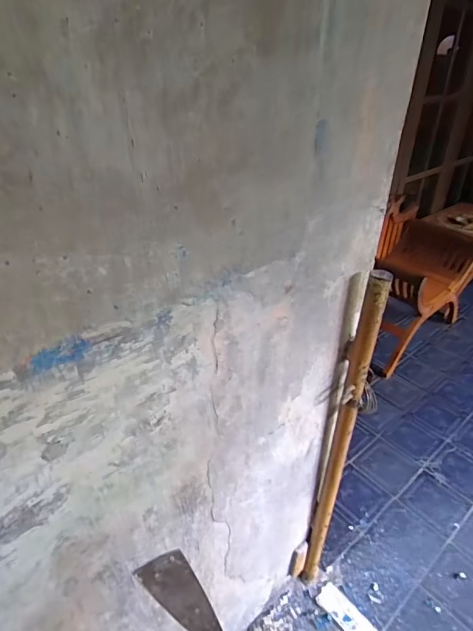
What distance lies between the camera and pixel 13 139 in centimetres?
29.4

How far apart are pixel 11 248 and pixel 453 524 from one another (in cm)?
161.2

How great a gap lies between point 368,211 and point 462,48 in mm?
2108

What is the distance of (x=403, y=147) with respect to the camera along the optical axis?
6.624ft

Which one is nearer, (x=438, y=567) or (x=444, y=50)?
(x=438, y=567)

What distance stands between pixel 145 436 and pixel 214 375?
0.12 m

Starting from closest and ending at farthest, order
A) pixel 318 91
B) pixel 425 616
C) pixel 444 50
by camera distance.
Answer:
pixel 318 91 < pixel 425 616 < pixel 444 50

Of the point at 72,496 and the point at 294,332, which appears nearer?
the point at 72,496

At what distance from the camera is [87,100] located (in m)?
0.32

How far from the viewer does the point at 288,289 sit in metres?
0.59

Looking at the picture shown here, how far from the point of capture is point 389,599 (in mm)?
1222

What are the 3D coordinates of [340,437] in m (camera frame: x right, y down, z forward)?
(0.233, 0.274, 0.920)

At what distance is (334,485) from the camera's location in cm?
102.2

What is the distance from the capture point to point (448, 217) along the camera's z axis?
2499 millimetres

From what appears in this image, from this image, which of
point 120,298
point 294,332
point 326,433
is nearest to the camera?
point 120,298

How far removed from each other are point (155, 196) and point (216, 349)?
0.23m

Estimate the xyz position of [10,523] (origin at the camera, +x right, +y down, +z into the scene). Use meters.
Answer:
(-0.246, 0.225, 0.444)

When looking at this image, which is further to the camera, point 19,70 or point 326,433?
point 326,433

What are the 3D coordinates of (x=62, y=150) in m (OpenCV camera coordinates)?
(-0.135, -0.128, 0.319)

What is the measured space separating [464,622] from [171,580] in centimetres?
120.1

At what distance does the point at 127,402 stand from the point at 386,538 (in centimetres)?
125.6

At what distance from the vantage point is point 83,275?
372 mm

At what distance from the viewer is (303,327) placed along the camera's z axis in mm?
666
